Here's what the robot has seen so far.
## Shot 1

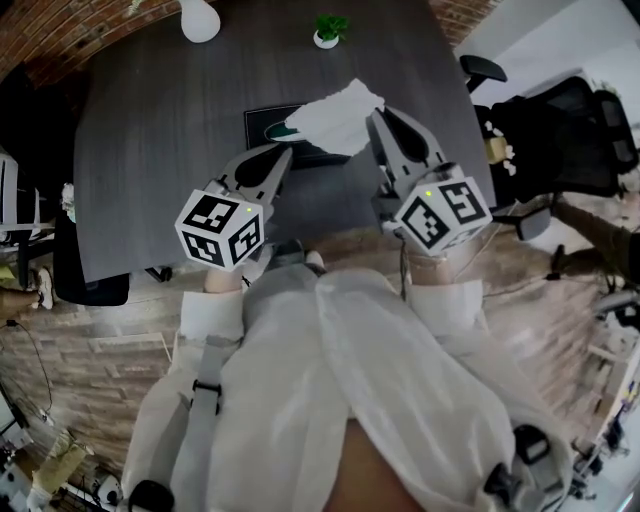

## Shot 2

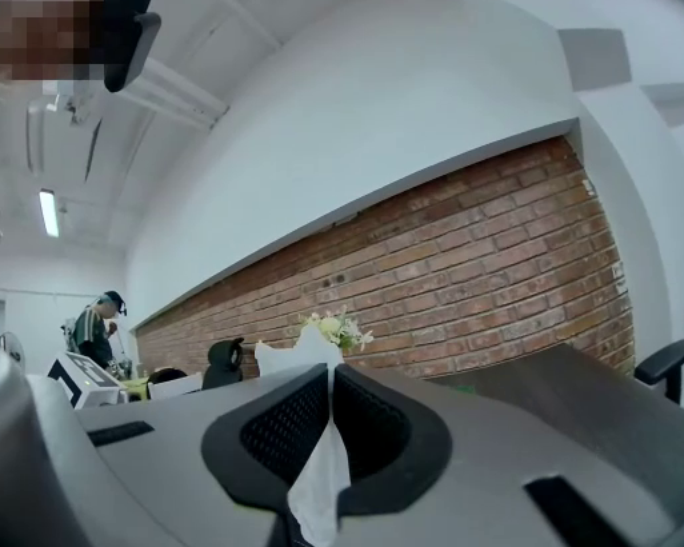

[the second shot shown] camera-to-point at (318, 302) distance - 87.7 cm
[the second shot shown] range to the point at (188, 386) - 101.7 cm
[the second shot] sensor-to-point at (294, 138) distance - 83.7 cm
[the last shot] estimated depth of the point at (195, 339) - 136.7 cm
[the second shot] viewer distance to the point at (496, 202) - 58.0 cm
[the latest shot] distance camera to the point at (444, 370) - 62.9 cm
